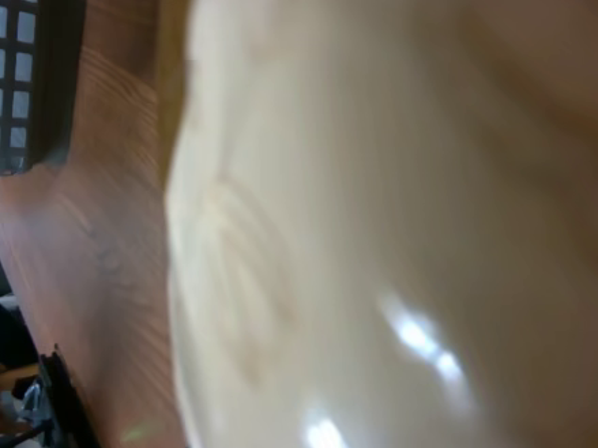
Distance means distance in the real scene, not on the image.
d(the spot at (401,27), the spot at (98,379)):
43 cm
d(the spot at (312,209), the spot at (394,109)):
6 cm
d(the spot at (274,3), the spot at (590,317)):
21 cm
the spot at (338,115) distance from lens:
21 cm
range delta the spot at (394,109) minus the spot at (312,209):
-4 cm
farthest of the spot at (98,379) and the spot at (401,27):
The spot at (98,379)
